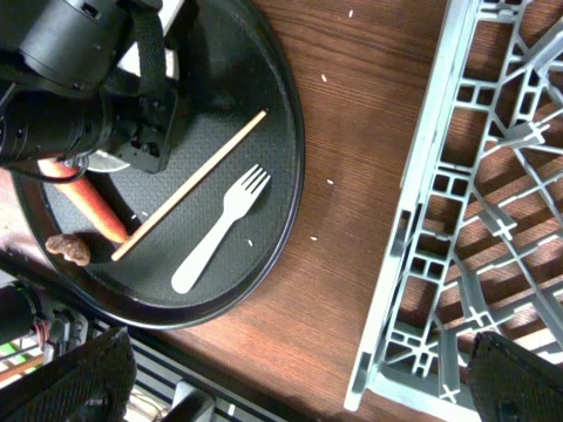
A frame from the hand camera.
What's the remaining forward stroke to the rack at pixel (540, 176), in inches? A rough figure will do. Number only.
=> 8
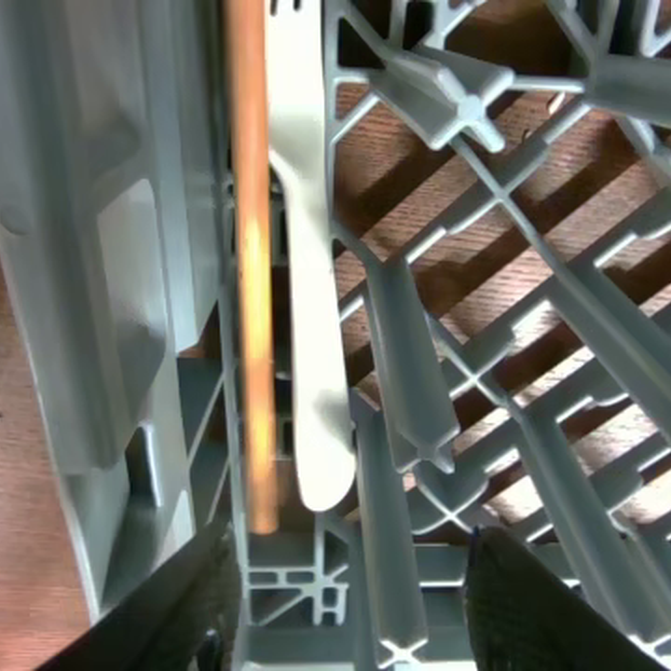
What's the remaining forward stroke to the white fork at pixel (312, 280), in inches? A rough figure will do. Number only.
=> 3
